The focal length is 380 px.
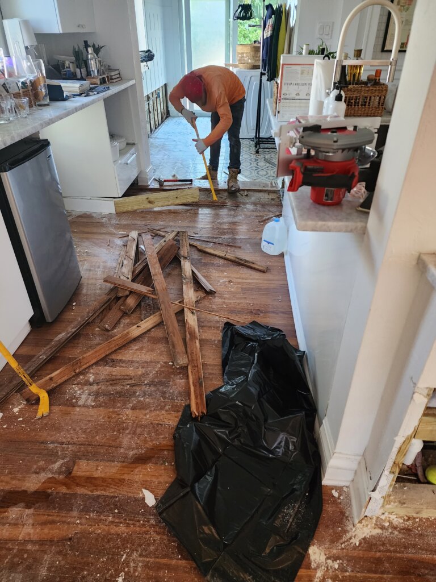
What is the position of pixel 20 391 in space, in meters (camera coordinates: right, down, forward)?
(-0.89, 0.46, 1.71)

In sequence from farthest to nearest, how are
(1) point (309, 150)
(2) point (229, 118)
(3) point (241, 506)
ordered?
1. (2) point (229, 118)
2. (3) point (241, 506)
3. (1) point (309, 150)

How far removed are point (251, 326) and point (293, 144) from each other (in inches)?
42.0

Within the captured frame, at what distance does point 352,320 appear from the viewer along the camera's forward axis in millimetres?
1070

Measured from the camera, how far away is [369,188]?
3.35 ft

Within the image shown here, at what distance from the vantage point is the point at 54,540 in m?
1.19

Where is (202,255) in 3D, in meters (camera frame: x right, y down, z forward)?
(-0.11, -0.26, 2.75)

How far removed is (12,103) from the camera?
6.87 ft

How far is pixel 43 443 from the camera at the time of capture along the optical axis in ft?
4.88

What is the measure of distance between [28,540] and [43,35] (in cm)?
383

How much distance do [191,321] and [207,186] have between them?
224cm

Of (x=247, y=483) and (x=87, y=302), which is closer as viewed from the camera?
(x=247, y=483)

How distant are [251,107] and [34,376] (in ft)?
15.6

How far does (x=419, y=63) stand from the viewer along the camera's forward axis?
0.73 metres

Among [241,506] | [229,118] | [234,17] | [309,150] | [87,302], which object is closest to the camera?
[309,150]

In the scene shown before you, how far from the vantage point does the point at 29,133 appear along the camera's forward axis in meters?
1.84

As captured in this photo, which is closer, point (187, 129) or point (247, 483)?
point (247, 483)

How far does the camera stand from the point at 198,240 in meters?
2.92

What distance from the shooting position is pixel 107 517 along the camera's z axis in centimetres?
125

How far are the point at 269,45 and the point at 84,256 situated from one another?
3.18 metres

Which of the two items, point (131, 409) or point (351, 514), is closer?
point (351, 514)

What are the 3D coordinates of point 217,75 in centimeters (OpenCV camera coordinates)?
(-1, -184, 323)

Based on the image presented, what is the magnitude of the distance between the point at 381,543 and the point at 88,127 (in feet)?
10.7
